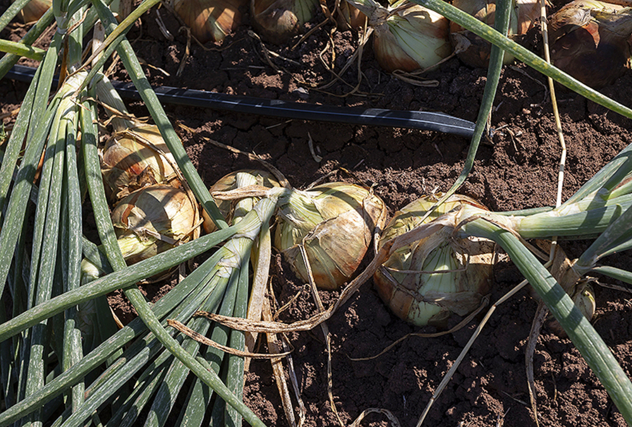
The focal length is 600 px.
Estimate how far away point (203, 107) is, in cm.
55.8
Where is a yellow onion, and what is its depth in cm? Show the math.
Location: (434, 266)
Edge pixels: (424, 324), (448, 198)
Span in pixels = sqrt((448 - 424)^2 + (324 - 198)^2) = 128 px
True span: about 9.2 cm
Depth = focal length * true span / span in pixels = 600 * 9.2 / 128 = 43.1 cm
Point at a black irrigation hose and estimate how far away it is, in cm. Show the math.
Location: (287, 109)
Edge pixels: (6, 74), (471, 128)
Span in pixels = sqrt((471 - 6)^2 + (128 - 74)^2) = 468 px
True span: about 40.8 cm
Depth = focal length * true span / span in pixels = 600 * 40.8 / 468 = 52.3 cm
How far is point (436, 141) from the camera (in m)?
0.510
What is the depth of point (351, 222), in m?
0.457
